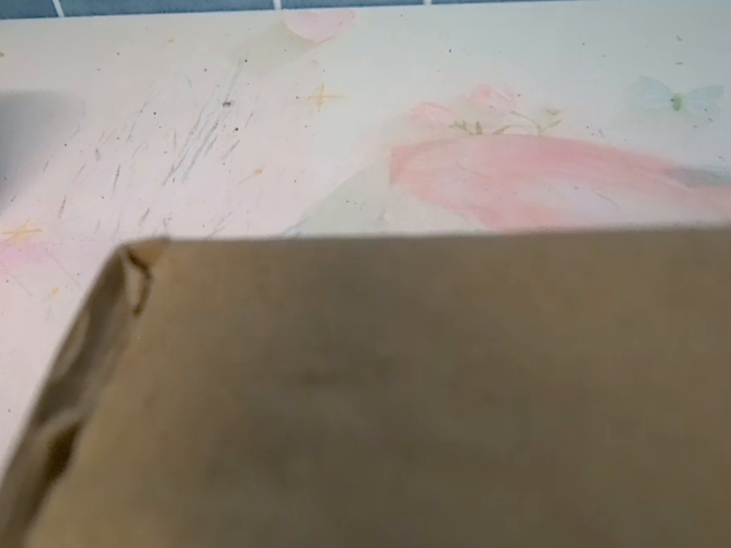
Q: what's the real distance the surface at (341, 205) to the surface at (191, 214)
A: about 3.2 inches
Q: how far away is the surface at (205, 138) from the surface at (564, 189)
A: about 8.0 inches
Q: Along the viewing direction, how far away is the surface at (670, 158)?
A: about 12.2 inches
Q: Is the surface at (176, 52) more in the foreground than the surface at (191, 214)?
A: no
